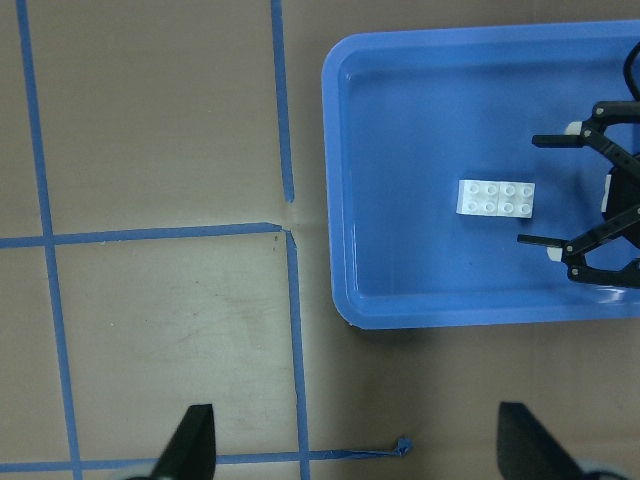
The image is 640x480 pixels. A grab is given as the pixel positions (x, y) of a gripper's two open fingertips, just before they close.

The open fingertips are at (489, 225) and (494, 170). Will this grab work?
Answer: Yes

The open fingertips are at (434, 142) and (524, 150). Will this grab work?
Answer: No

